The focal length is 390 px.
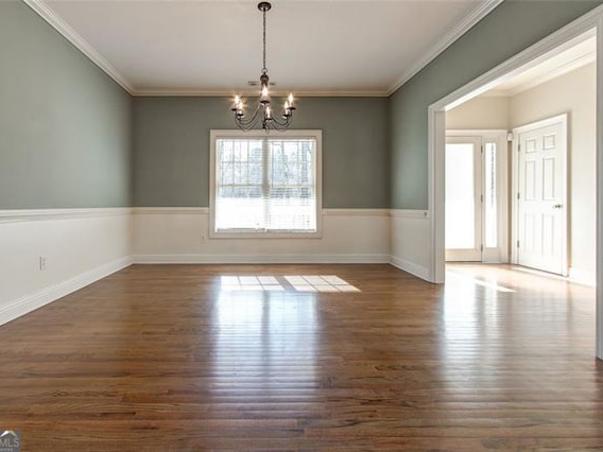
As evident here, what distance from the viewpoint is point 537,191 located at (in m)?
5.94

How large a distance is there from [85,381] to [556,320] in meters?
3.42

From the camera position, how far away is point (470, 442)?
153cm

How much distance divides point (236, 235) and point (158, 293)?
7.89 ft

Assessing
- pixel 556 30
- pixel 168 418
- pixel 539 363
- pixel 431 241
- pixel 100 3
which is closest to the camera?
pixel 168 418

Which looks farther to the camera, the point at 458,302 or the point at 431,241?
the point at 431,241

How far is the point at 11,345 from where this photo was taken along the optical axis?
2561mm

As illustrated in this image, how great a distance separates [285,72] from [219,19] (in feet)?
5.56

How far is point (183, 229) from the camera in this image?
21.1 feet

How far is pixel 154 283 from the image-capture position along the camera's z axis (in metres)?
4.72

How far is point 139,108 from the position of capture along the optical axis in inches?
249

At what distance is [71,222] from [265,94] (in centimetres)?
250

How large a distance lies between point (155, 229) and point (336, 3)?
14.5ft

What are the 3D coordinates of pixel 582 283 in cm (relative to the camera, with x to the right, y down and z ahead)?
(345, 71, 490)

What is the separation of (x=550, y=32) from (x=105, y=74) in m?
5.00

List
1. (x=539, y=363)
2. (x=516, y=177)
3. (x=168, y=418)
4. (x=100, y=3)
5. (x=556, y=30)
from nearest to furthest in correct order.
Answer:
(x=168, y=418), (x=539, y=363), (x=556, y=30), (x=100, y=3), (x=516, y=177)

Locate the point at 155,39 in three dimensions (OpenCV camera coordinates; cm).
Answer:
(-162, -206, 432)

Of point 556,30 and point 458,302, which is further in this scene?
point 458,302

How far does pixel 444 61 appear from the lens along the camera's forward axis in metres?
4.50

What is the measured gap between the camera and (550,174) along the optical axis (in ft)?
18.7

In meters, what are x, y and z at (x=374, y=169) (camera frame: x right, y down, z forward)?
(1.21, -0.95, 6.57)

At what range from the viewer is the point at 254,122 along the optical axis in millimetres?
6346

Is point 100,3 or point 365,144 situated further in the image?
point 365,144
